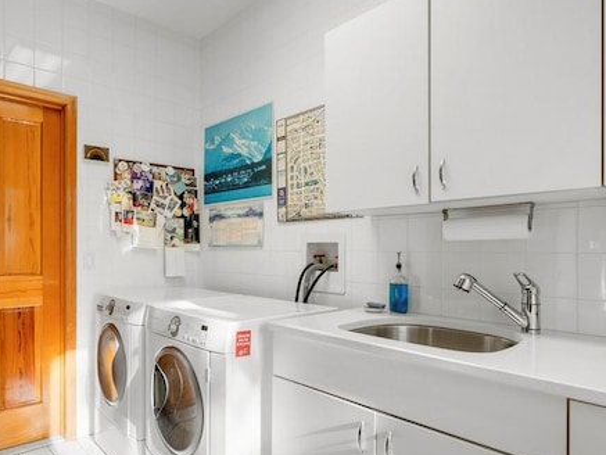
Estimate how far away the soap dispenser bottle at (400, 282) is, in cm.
187.4
